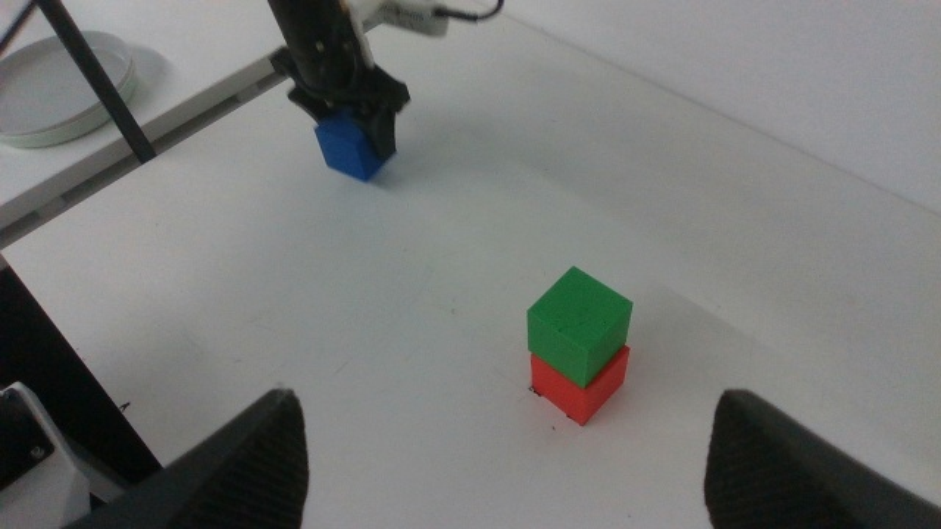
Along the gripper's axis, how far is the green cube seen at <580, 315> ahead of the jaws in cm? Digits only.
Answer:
28.2
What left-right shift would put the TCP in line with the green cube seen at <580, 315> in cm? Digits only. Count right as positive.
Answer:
6.1
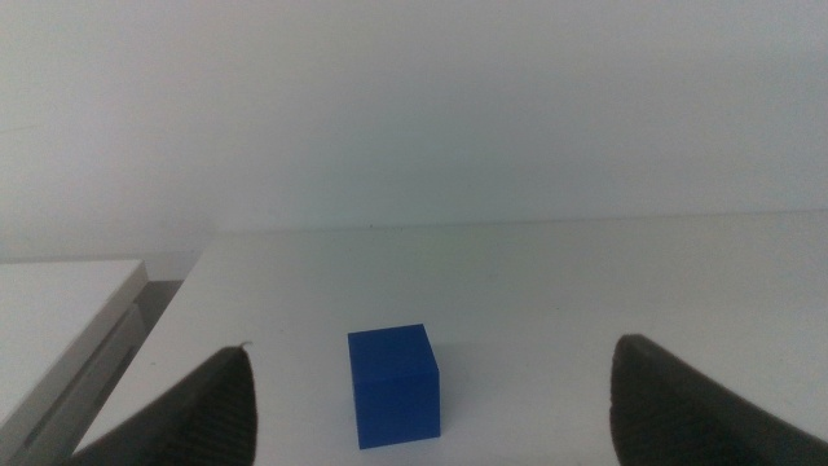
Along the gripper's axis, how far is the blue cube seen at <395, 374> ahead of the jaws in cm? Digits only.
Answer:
17.9
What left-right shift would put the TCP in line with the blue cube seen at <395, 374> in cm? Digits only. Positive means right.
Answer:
-1.4
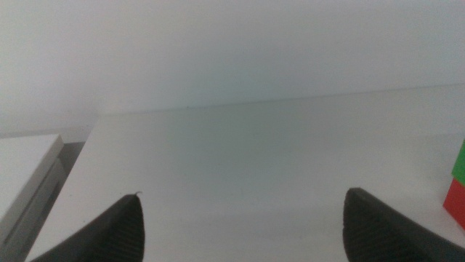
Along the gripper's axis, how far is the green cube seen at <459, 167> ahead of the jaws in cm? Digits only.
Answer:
19.9
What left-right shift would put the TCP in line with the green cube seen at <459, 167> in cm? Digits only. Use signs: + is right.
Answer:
22.7
